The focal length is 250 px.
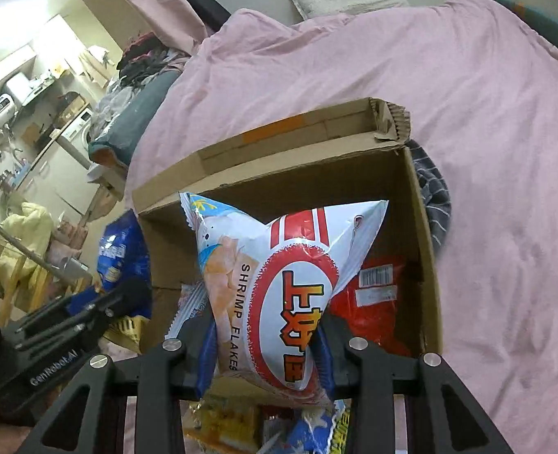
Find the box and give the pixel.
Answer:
(275,164)

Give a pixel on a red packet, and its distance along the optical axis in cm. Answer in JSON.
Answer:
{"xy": [372, 301], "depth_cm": 20.5}

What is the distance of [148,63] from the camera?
2.294 ft

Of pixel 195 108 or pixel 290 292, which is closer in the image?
pixel 290 292

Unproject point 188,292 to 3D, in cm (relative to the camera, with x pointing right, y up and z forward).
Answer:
(-10.4, -7.6, 27.4)

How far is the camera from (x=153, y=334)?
0.241m

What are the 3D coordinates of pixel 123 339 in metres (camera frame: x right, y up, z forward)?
(-0.109, -0.080, 0.141)

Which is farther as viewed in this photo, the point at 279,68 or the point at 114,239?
the point at 279,68

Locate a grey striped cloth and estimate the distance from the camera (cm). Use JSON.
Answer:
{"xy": [435, 201], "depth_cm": 24.5}

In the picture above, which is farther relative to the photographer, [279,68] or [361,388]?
[279,68]

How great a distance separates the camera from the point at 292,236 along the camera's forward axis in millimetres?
92

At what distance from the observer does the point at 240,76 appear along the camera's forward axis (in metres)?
0.670

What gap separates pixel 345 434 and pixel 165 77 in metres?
0.925

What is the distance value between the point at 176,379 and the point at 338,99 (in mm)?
533

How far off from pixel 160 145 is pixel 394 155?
0.490m

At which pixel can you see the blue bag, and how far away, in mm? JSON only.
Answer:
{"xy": [123, 255], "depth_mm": 146}

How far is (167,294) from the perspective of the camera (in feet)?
0.909

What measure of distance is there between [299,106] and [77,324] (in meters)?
0.548

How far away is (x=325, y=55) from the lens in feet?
2.098

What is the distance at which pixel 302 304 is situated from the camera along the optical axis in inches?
3.42

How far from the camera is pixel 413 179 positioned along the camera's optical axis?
0.161 metres
